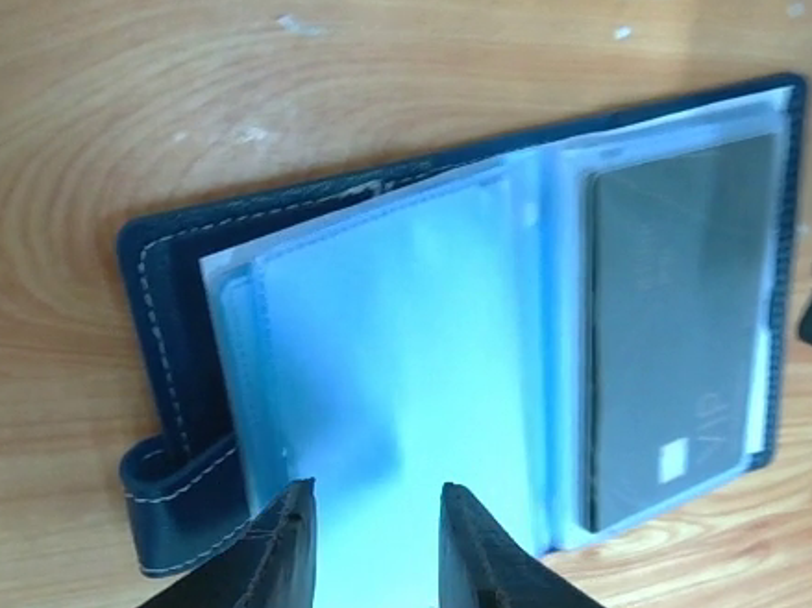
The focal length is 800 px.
**Is the card holder at x=409, y=335 misaligned with the gripper's pointing axis by more than 4cm? Return JSON.**
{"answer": false}

**The grey credit card stays put; if you carried the card holder at x=409, y=335 there, would you move it right or left across the image? Return JSON.**
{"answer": "right"}

**To place the grey credit card at the card holder at x=409, y=335, would a person move it down or up in the picture? Return JSON.**
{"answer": "down"}

